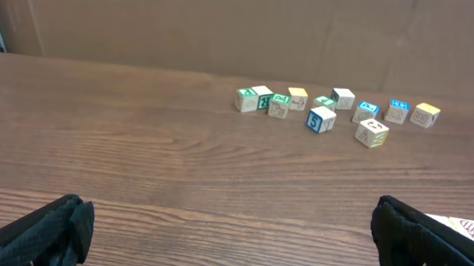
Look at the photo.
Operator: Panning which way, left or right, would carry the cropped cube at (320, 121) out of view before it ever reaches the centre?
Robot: Left.
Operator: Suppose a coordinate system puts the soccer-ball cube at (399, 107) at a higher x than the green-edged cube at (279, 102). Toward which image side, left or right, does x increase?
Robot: Right.
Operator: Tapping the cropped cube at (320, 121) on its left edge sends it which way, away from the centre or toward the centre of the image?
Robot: Away from the centre.
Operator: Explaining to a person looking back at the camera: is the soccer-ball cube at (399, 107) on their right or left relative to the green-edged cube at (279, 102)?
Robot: Left.
